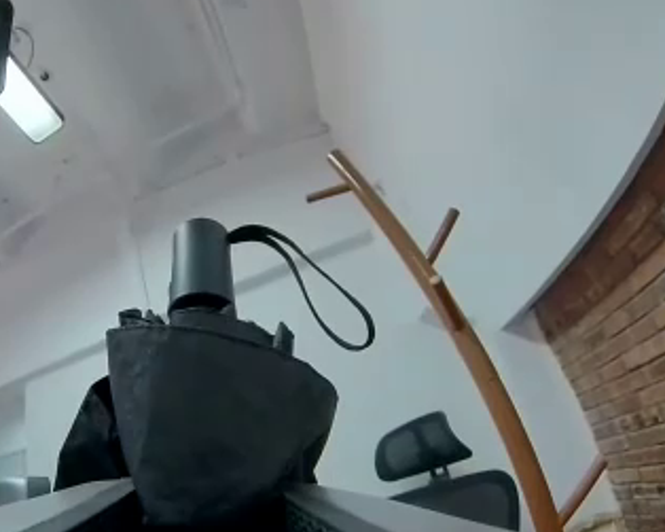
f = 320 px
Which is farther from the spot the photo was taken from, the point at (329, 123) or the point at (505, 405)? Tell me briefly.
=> Probably the point at (329, 123).
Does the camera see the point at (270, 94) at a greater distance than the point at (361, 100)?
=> yep
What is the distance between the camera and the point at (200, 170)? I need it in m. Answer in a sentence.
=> It's about 2.01 m away.
